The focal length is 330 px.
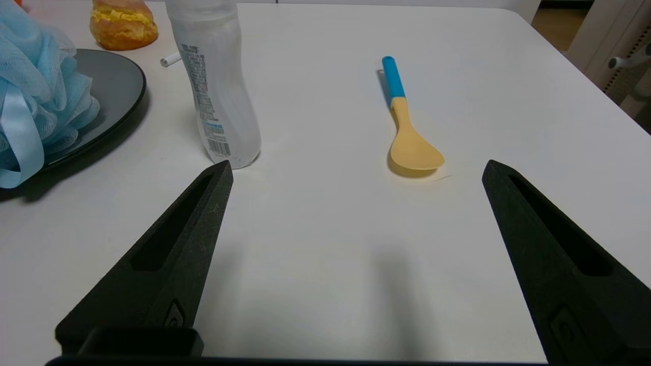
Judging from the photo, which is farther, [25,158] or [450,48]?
[450,48]

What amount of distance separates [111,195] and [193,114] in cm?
11.6

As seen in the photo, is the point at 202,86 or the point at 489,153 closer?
the point at 202,86

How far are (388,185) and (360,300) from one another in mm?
98

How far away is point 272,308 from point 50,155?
21.2cm

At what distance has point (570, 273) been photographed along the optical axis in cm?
7.8

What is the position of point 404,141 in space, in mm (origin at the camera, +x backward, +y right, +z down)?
(-280, 64, -39)

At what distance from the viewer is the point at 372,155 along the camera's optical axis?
0.904 ft

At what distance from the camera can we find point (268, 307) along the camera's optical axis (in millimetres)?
172

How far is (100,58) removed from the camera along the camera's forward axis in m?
0.361

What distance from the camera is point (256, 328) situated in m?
0.164

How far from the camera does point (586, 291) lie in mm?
73

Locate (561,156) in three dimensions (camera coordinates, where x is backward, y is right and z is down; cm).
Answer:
(-28.3, 20.1, -2.6)

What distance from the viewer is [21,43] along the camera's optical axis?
0.719 feet

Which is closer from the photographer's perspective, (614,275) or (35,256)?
(614,275)

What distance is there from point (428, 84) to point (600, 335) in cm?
34.9

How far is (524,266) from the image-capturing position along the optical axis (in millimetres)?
98

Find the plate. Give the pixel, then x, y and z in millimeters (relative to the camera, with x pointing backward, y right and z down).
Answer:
[109,84], at (-330, -219, -104)
